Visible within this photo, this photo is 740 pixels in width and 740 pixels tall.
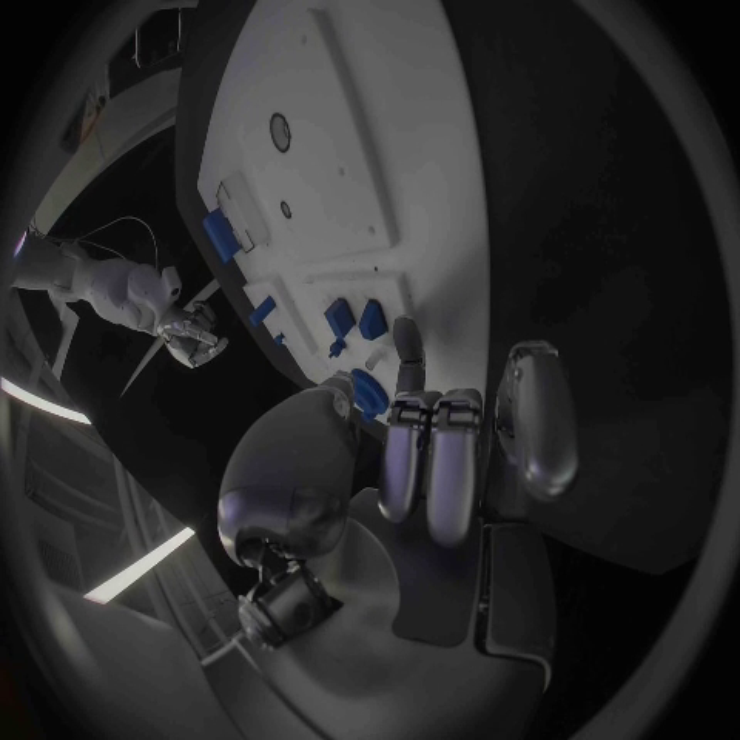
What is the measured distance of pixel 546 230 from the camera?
0.204 ft

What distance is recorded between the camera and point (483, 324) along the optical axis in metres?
0.108

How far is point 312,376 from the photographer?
0.420 meters

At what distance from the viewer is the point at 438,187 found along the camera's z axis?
7.8 cm

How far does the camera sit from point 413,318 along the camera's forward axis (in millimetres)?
141

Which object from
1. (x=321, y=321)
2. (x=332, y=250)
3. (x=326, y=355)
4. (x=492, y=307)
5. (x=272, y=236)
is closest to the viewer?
(x=492, y=307)

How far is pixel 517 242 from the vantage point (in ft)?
0.244

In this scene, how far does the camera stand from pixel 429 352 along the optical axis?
154 millimetres

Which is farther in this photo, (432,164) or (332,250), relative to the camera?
(332,250)

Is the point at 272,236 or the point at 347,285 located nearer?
the point at 347,285

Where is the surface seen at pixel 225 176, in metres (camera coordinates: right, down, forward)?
(-0.165, -0.174, 0.159)

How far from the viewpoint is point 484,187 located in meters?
0.067

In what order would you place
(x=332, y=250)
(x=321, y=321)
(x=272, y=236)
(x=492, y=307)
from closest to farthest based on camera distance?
(x=492, y=307) < (x=332, y=250) < (x=272, y=236) < (x=321, y=321)

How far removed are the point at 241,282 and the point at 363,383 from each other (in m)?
0.333

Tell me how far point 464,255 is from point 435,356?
0.072 meters

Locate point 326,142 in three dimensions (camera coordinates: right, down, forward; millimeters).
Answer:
(-25, -95, 82)

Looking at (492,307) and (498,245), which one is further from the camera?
(492,307)

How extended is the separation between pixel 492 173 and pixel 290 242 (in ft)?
0.513

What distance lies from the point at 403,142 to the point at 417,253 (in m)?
0.048

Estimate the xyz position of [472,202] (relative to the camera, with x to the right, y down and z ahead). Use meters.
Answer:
(0.042, -0.058, 0.073)

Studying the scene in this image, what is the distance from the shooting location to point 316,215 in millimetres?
121

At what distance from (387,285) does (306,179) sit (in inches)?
3.00

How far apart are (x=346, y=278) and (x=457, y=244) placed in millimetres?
85
